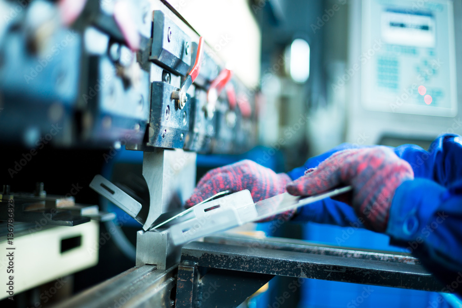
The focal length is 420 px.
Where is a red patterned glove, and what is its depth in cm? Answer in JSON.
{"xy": [363, 179], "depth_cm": 56.9}
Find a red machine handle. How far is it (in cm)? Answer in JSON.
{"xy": [197, 60], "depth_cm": 72.3}
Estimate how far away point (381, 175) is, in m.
0.562
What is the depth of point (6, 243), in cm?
72.1
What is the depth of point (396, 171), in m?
0.563
